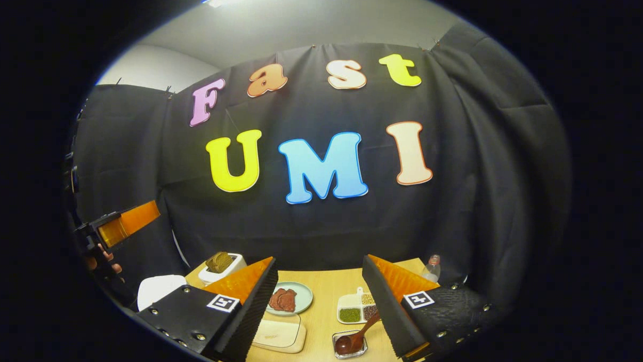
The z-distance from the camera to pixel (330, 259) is 702 mm.
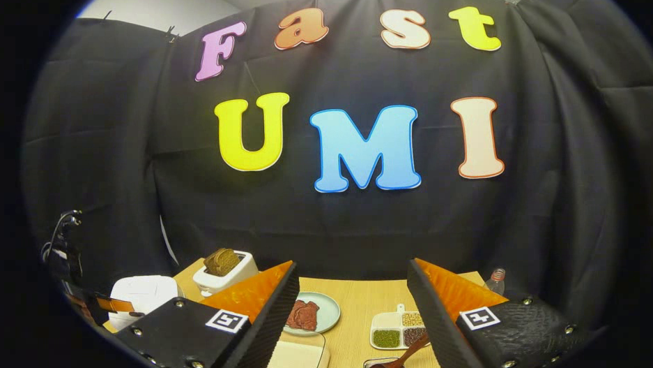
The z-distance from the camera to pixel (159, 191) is 787 mm.
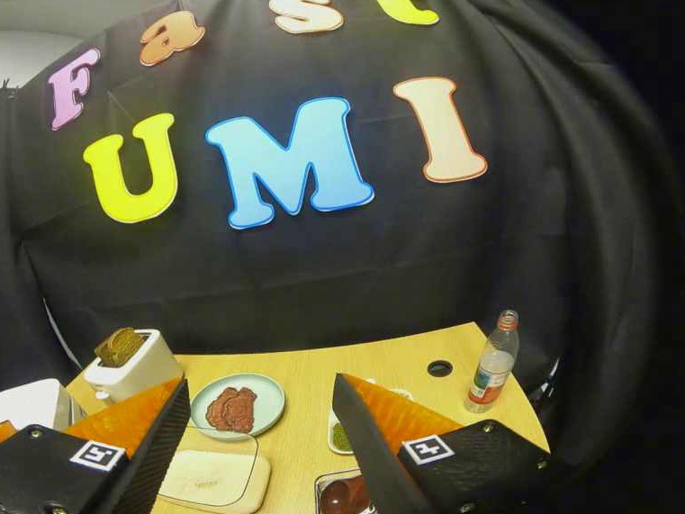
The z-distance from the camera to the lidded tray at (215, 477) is 298 mm.
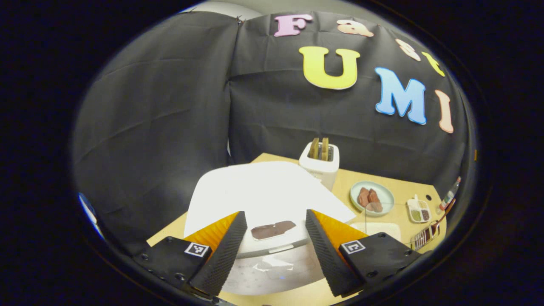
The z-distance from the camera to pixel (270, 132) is 864 mm.
